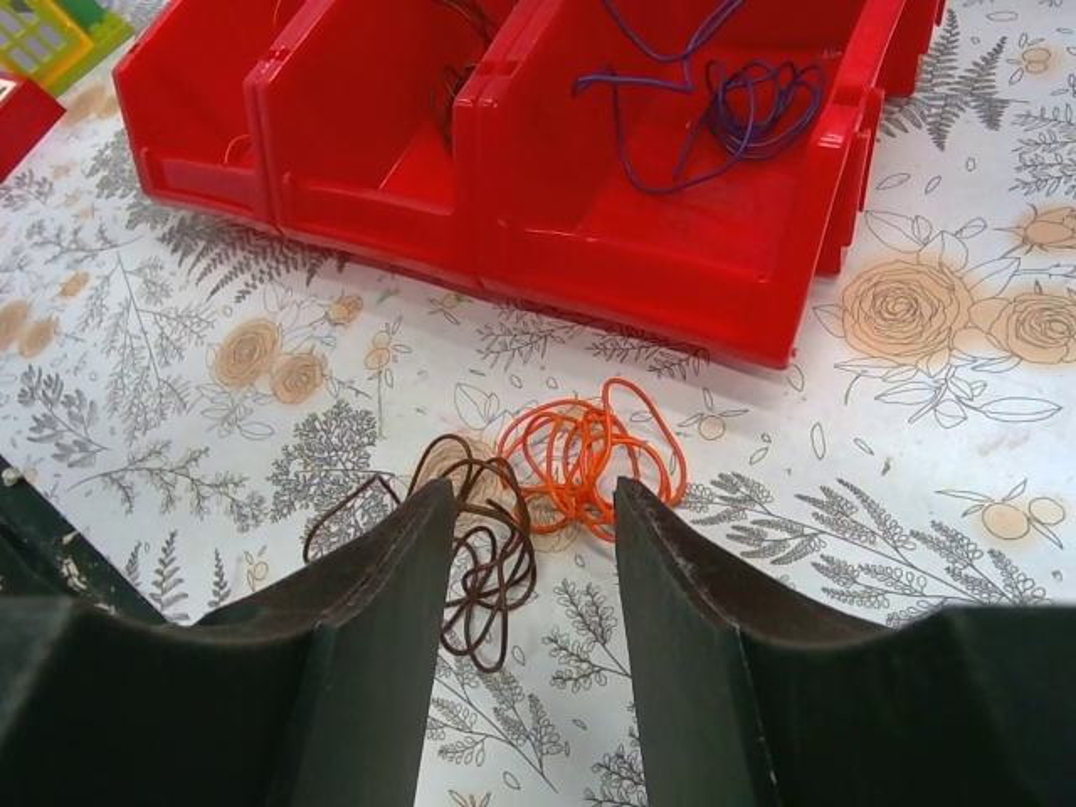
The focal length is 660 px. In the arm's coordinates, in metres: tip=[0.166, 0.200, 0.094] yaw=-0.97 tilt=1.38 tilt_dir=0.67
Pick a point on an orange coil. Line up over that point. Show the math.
Orange coil: pixel (580, 436)
Spot straight below the gripper: (620, 581)
Error right in the image ≈ -0.012 m
Error up in the image ≈ 0.054 m
Image right, in the arm's axes = (cos(yaw), sin(yaw)) = (cos(-0.97), sin(-0.97)) = (0.565, -0.825)
Image up, in the arm's axes = (-sin(yaw), cos(yaw)) = (0.825, 0.565)
Move = error right × image right + error up × image up = -0.012 × (0.565, -0.825) + 0.054 × (0.825, 0.565) = (0.038, 0.040) m
New position = tip + move = (0.166, 0.200) + (0.038, 0.040) = (0.204, 0.240) m
Length of the move = √(0.038² + 0.040²) = 0.055 m
Already lined up (within 0.02 m)? 0.055 ≥ 0.02, so no
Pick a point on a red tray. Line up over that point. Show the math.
Red tray: pixel (296, 133)
Spot straight below the gripper: (620, 581)
Error right in the image ≈ -0.122 m
Error up in the image ≈ 0.194 m
Image right, in the arm's axes = (cos(yaw), sin(yaw)) = (cos(-0.97), sin(-0.97)) = (0.565, -0.825)
Image up, in the arm's axes = (-sin(yaw), cos(yaw)) = (0.825, 0.565)
Move = error right × image right + error up × image up = -0.122 × (0.565, -0.825) + 0.194 × (0.825, 0.565) = (0.091, 0.210) m
New position = tip + move = (0.166, 0.200) + (0.091, 0.210) = (0.257, 0.410) m
Length of the move = √(0.091² + 0.210²) = 0.229 m
Already lined up (within 0.02 m)? 0.229 ≥ 0.02, so no
